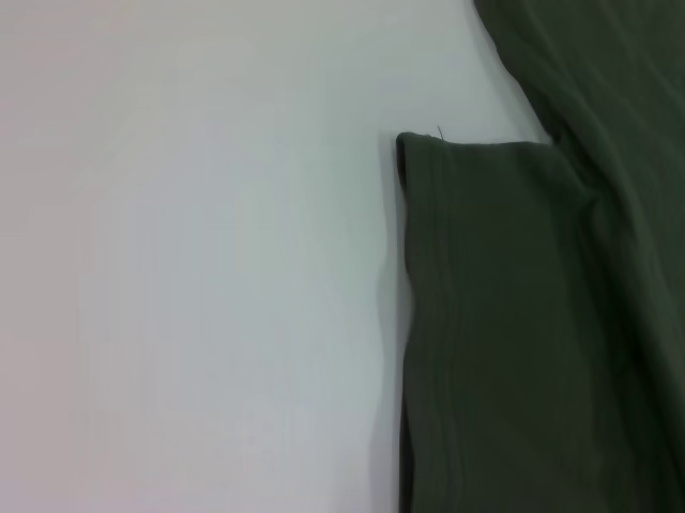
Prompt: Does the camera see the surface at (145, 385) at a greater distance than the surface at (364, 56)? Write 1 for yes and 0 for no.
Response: 0

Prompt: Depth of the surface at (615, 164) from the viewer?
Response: 281 millimeters

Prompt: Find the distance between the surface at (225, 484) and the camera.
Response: 184 millimeters

